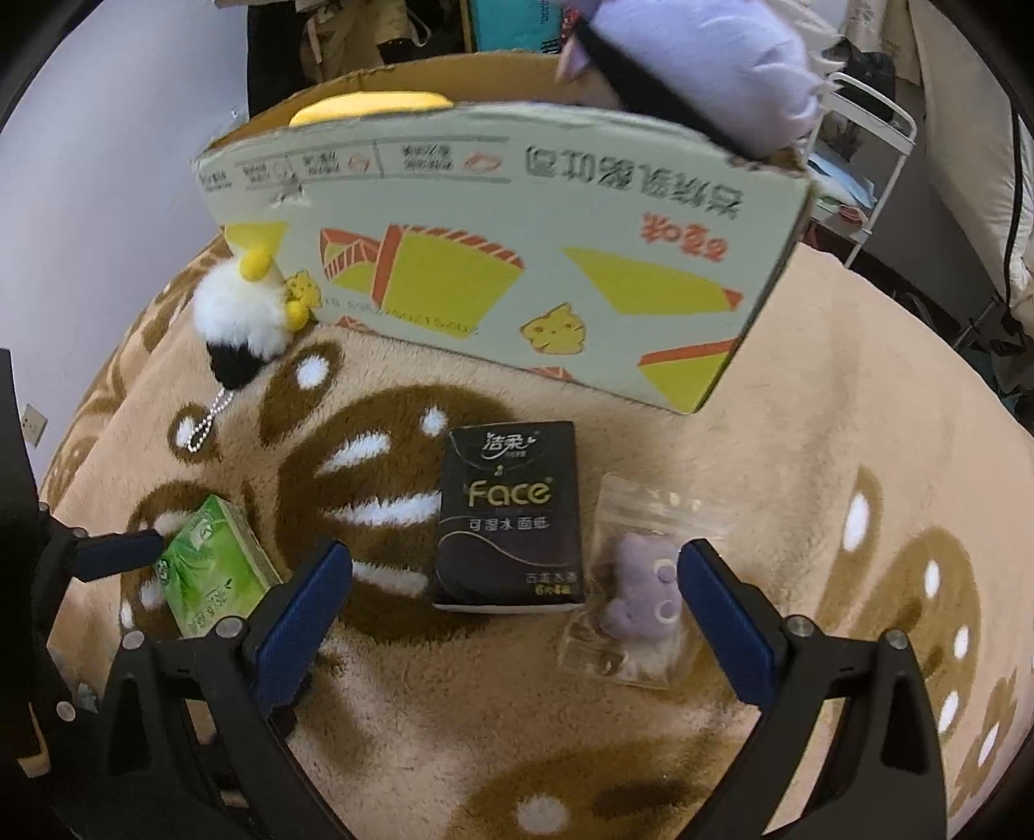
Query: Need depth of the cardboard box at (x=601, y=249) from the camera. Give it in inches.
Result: 4.1 in
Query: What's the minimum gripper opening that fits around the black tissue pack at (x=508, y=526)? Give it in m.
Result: 0.044 m
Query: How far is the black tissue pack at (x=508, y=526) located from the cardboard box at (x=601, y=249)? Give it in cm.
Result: 8.8 cm
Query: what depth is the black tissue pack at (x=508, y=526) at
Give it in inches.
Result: 4.8 in
